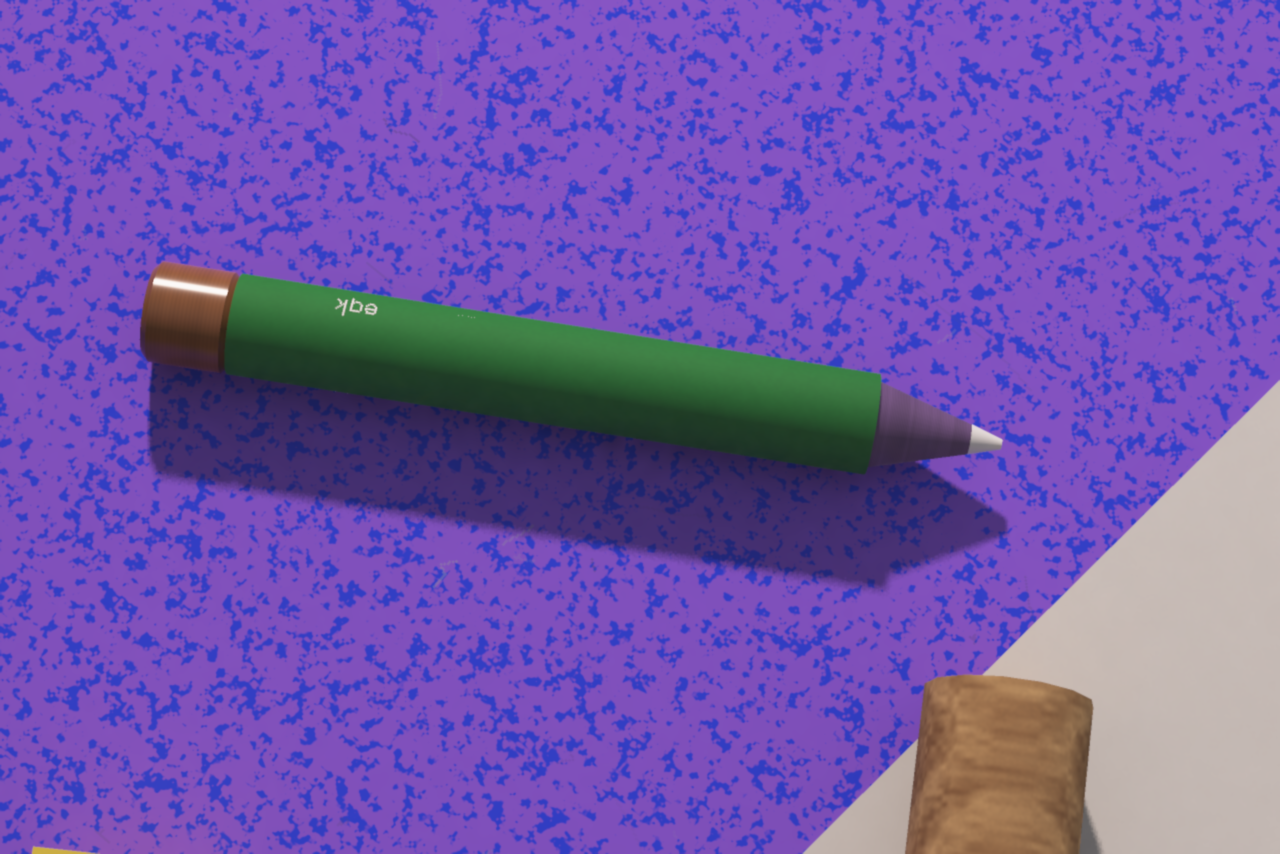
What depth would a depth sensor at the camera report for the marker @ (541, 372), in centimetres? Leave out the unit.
43.1
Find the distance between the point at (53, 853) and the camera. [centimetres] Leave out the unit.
40.3
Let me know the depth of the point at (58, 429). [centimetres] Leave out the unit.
44.1
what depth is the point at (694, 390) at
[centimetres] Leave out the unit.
43.1
